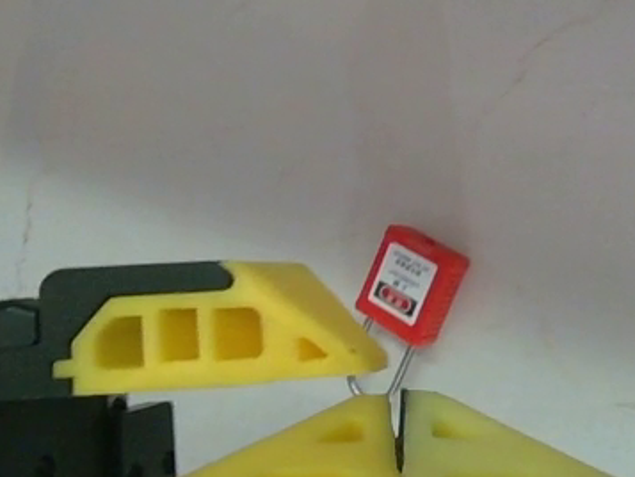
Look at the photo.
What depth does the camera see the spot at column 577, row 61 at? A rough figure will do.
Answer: About 0.30 meters.
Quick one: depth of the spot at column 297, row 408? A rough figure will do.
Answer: About 0.38 meters.
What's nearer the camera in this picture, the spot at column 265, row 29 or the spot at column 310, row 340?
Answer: The spot at column 310, row 340.
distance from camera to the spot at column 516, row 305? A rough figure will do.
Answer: About 0.31 meters.
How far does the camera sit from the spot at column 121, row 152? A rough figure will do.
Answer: About 0.47 meters.
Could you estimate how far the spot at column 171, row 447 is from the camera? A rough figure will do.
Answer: About 0.21 meters.
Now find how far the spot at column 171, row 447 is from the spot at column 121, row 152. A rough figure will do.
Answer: About 0.30 meters.
